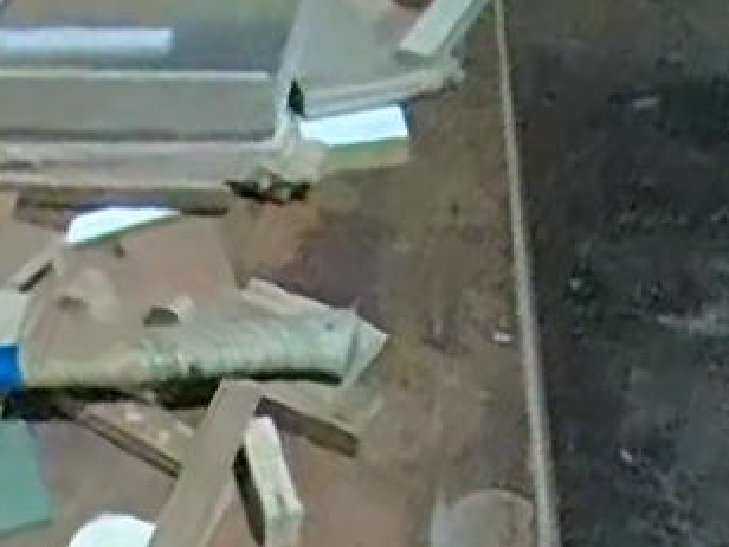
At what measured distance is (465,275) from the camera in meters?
0.790

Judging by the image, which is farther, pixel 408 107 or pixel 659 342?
pixel 659 342

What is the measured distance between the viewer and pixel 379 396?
0.698 meters

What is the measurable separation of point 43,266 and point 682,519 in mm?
1336

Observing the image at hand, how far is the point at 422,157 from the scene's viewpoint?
0.880 m

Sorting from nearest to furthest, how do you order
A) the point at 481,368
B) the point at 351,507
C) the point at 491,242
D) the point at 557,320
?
1. the point at 351,507
2. the point at 481,368
3. the point at 491,242
4. the point at 557,320

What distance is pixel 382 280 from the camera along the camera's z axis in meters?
0.783

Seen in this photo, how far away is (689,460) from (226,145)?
47.34 inches

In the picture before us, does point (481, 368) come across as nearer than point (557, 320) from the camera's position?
Yes

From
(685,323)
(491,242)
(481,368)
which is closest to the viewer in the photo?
(481,368)

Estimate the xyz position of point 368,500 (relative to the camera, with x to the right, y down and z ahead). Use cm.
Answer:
(0.2, 10.2, 64.4)

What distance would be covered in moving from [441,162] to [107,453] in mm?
310

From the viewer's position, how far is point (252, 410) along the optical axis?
0.670m

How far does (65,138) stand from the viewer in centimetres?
82.6

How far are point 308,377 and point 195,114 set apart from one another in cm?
20.7

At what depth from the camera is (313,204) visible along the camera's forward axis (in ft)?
2.725

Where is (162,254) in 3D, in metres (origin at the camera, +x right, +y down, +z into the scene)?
(-0.109, -0.010, 0.783)

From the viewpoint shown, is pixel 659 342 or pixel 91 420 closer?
pixel 91 420

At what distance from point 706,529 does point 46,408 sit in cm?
135.5

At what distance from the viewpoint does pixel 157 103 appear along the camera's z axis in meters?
0.805

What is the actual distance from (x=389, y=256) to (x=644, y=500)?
121.6 centimetres

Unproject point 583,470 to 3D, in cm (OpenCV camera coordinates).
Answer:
(30.9, 27.8, 199.6)

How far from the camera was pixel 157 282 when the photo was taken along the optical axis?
750 millimetres
